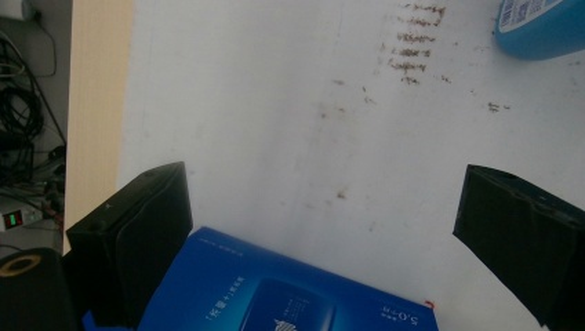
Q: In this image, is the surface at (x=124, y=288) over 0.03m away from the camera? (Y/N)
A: Y
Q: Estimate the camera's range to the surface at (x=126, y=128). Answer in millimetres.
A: roughly 323mm
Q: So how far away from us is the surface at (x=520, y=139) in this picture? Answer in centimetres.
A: roughly 23.8cm
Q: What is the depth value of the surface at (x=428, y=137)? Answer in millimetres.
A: roughly 253mm
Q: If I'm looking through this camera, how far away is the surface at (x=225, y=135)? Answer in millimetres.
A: roughly 297mm
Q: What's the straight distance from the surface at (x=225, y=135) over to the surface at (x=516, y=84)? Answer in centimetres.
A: roughly 25.2cm
